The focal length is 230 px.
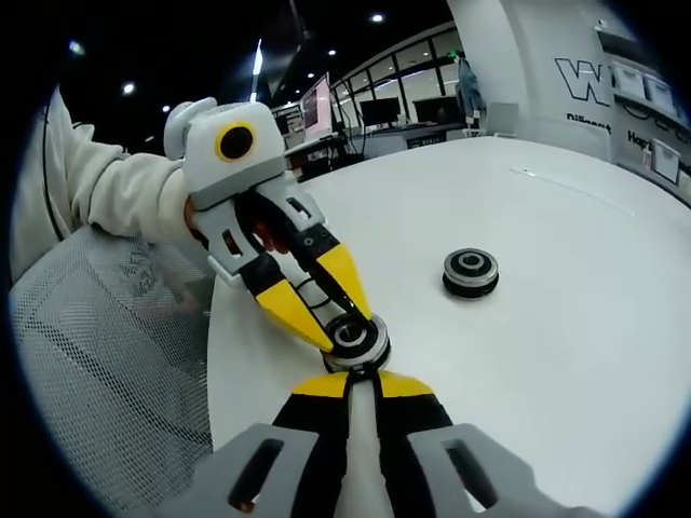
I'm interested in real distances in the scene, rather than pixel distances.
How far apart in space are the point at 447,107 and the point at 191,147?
294.2 cm

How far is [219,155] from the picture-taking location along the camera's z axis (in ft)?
0.37

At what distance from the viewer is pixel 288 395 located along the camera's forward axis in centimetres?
12.1

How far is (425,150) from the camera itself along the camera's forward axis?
2.258 ft

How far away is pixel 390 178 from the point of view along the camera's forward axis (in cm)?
45.8

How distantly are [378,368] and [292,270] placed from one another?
0.521ft

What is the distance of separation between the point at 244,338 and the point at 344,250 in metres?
0.12

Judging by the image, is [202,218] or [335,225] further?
[335,225]

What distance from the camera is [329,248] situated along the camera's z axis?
0.451 ft

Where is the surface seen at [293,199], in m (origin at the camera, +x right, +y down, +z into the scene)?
(-0.045, -0.048, 0.156)

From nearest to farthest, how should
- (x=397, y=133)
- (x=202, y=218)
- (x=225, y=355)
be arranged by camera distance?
(x=202, y=218) → (x=225, y=355) → (x=397, y=133)

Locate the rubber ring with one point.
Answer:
(380,352)

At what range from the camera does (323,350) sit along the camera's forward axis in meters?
0.12

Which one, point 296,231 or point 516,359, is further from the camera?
point 296,231

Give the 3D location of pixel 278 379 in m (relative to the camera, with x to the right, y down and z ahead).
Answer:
(-0.052, 0.076, 0.133)

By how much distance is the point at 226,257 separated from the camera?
0.414 feet

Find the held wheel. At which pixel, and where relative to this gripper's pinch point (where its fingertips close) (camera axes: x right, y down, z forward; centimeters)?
(356, 338), offset (-0.3, -2.0, -0.1)

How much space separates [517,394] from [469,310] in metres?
0.07

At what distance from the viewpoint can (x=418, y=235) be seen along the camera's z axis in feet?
0.78
